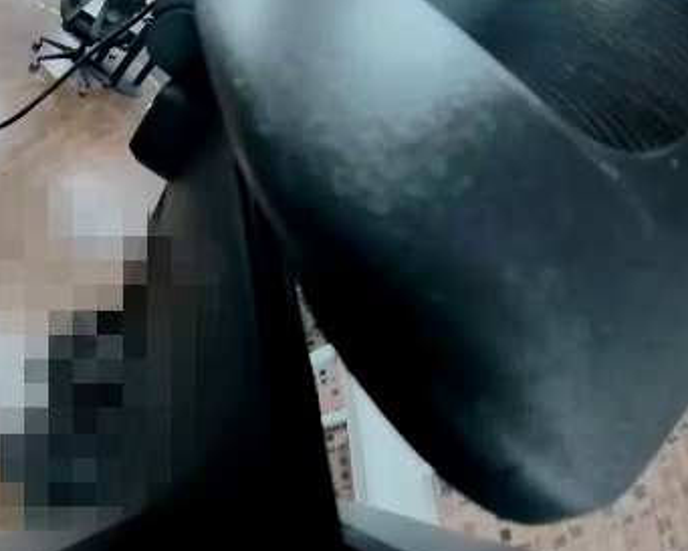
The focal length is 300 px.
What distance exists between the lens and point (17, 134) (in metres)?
0.886

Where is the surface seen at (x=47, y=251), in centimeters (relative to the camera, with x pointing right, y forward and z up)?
(-109.3, 81.2, 15.2)

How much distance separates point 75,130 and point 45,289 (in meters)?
1.130

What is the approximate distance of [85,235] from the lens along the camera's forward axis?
1.021 metres

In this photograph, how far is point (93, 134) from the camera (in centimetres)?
138.1

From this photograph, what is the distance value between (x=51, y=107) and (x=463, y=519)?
2.811 m

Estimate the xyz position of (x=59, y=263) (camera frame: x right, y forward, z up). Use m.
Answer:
(-1.054, 0.839, 0.099)

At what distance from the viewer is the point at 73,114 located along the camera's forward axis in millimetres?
1297

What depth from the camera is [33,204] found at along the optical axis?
2.747 feet

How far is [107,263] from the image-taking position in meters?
1.059

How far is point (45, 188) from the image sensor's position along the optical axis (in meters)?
0.922

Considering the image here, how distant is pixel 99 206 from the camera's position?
3.848 feet

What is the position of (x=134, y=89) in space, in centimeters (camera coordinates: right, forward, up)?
(-160.8, 205.1, 168.2)

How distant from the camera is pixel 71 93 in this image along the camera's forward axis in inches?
53.60
